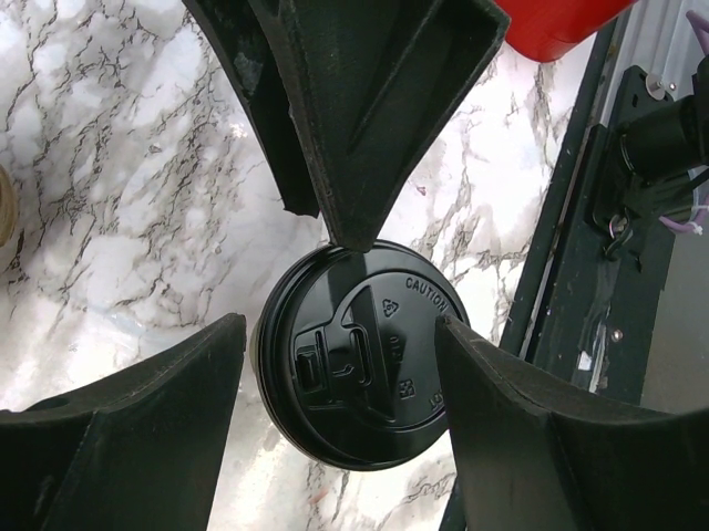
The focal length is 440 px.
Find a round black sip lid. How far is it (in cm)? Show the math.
Location: (343, 354)
Endpoints: (333, 465), (377, 242)
Size in pixels = sqrt((377 - 333)**2 + (465 - 242)**2) = 227 px
Physical size ~ 8.2 cm
Depth = focal length * physical size / size in pixels = 440 * 8.2 / 227 = 15.9 cm
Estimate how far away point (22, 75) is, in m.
0.236
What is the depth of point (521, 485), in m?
0.074
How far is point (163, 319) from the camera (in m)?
0.245
